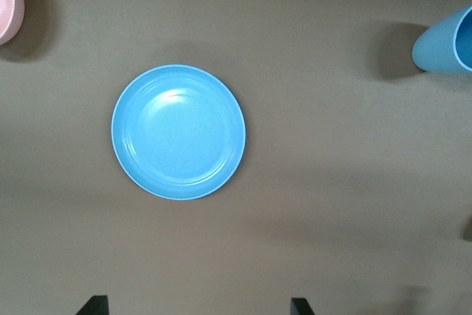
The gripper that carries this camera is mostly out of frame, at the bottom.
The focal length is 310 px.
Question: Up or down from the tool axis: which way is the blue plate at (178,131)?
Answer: up

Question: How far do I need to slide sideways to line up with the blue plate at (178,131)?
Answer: 0.053 m to the left

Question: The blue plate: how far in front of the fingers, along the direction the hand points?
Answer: about 0.320 m

